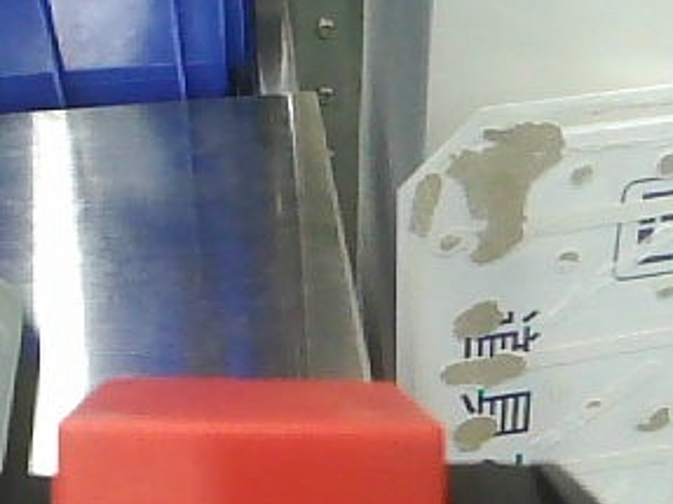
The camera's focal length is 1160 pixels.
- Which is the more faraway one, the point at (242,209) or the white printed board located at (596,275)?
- Farther: the white printed board located at (596,275)
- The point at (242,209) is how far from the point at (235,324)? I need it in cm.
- About 7.7 cm.
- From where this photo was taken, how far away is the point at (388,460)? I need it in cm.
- About 9.5 cm from the camera.
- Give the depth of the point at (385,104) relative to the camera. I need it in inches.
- Its depth is about 35.6 in.
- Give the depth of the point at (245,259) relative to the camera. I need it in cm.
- Estimated at 50.7 cm.
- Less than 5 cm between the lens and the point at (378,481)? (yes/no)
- no
